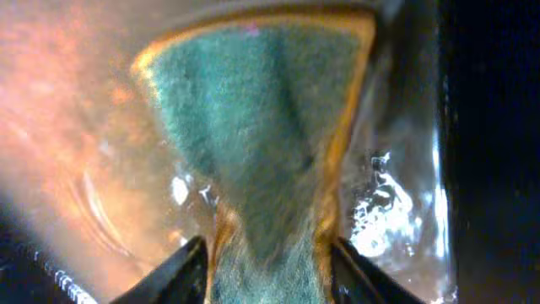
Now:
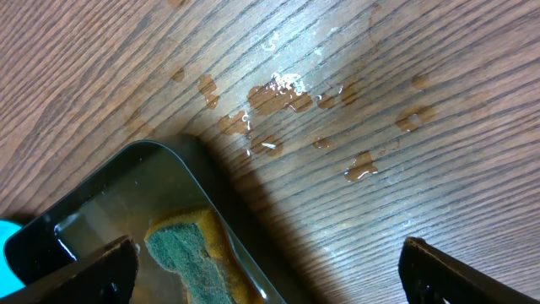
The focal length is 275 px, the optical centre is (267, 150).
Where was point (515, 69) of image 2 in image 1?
out of view
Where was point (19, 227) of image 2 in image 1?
out of view
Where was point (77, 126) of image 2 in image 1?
out of view
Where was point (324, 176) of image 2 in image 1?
out of view
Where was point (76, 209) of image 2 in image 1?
out of view
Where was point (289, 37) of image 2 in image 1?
out of view
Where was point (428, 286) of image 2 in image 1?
on the gripper
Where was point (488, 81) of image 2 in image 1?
out of view
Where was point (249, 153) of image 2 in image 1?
out of view
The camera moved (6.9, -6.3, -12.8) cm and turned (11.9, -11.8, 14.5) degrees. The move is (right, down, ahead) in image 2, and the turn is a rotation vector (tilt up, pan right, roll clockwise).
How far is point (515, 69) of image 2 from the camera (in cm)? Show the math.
Match in image 1: out of view, so can't triangulate
Depth ≈ 14.2 cm
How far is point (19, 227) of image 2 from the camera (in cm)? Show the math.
Match in image 1: out of view, so can't triangulate
Depth ≈ 23.5 cm
